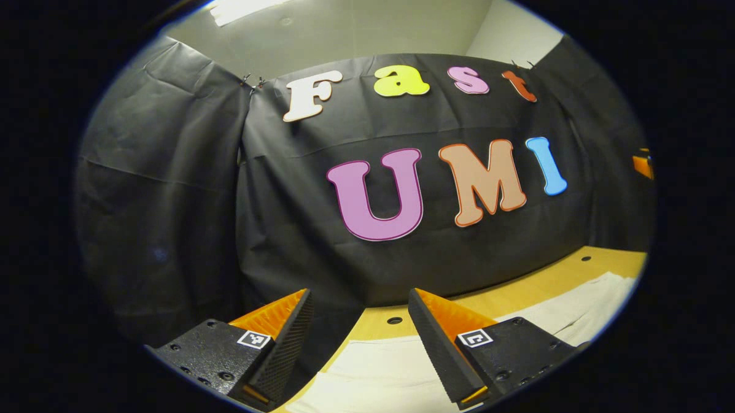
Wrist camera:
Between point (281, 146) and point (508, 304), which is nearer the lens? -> point (508, 304)
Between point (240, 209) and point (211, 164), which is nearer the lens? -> point (211, 164)
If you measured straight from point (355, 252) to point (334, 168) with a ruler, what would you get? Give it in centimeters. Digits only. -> 31.7
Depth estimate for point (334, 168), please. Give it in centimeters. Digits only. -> 62.0
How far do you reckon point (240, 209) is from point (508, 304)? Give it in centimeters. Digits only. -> 103.5
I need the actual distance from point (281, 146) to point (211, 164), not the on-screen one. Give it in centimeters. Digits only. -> 28.0
